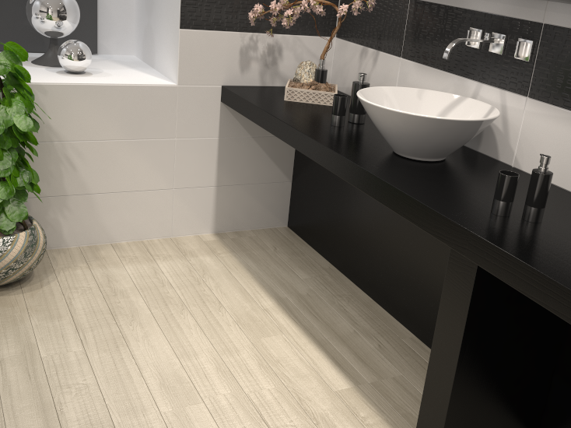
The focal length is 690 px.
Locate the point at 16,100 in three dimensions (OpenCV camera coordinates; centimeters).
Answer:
(-113, -48, 297)

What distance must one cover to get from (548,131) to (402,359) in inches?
43.3

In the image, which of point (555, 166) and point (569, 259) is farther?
point (555, 166)

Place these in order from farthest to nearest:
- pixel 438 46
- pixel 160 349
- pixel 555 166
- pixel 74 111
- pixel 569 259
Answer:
pixel 74 111 > pixel 438 46 > pixel 160 349 > pixel 555 166 > pixel 569 259

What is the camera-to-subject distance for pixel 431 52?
3.10 meters

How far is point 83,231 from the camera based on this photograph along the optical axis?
3.62m

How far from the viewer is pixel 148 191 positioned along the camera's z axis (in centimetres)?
369

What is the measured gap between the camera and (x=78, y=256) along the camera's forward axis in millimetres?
3532

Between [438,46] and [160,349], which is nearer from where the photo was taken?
[160,349]

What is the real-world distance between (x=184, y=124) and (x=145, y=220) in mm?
562

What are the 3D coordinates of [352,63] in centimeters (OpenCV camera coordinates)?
(36, -81, 371)

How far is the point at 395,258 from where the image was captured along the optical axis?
316 centimetres

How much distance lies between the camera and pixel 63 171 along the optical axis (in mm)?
3458

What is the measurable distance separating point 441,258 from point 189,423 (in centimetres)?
121

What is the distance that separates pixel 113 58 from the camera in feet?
13.3

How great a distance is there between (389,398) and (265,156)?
1.74 m

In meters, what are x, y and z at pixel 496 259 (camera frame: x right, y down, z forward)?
(0.59, 0.13, 1.89)

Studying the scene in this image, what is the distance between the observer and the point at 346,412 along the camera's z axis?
99.1 inches

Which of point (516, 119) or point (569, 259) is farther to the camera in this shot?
point (516, 119)

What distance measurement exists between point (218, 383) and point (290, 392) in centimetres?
27

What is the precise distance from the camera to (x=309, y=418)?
2467mm

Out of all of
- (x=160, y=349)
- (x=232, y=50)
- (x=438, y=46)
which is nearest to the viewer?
(x=160, y=349)

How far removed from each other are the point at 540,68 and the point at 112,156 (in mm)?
2098
